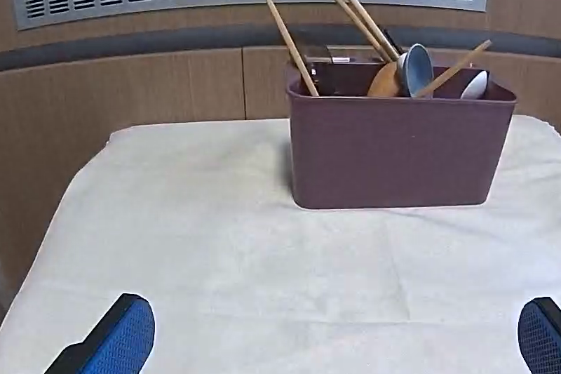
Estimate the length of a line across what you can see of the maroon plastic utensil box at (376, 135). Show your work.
Actual size ≈ 17.6 cm
Endpoints: (290, 135), (505, 135)
Apparent size = 505 - 290 = 215 px
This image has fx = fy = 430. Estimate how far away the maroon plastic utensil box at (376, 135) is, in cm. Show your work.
Distance from the camera = focal length * actual size / apparent size = 430 * 17.6 / 215 = 35.2 cm
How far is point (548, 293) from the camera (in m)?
0.28
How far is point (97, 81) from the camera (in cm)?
47.5
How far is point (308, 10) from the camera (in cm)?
46.0
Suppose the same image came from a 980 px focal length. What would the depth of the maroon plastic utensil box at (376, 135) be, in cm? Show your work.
Distance from the camera = focal length * actual size / apparent size = 980 * 17.6 / 215 = 80.2 cm
